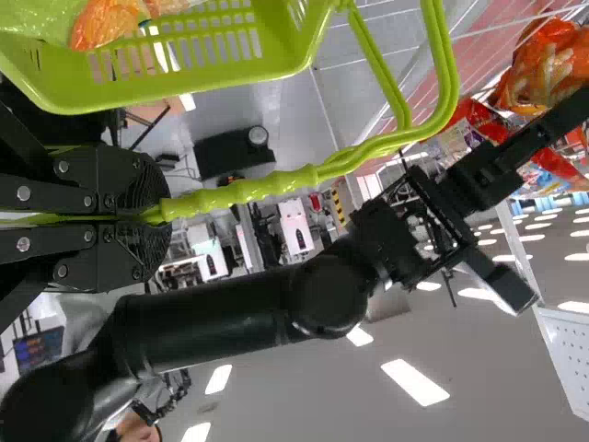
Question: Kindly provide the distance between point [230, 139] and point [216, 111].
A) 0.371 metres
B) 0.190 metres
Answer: A

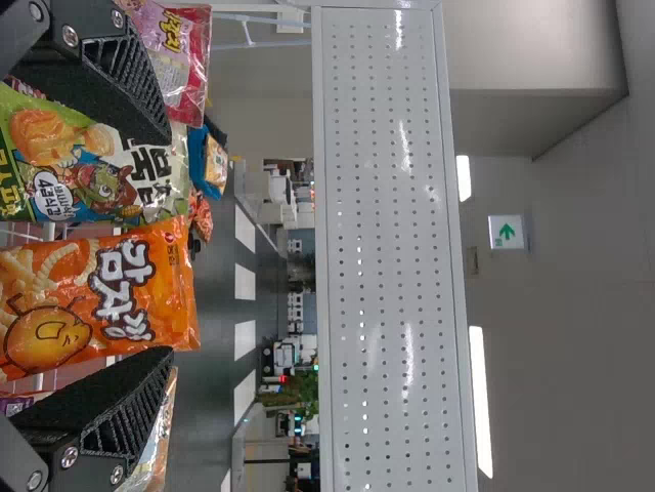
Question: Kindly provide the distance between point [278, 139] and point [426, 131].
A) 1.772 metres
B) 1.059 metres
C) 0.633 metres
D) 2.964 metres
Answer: A

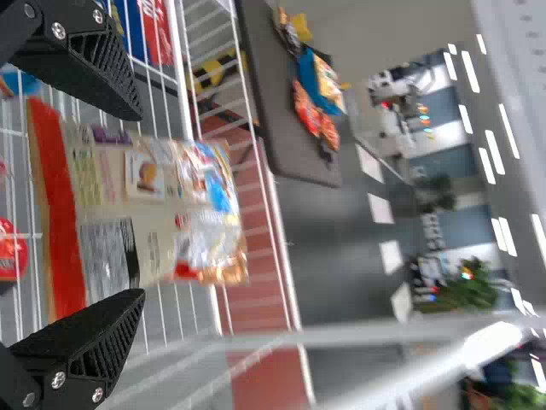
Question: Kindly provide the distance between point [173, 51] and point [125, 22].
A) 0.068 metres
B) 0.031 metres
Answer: A

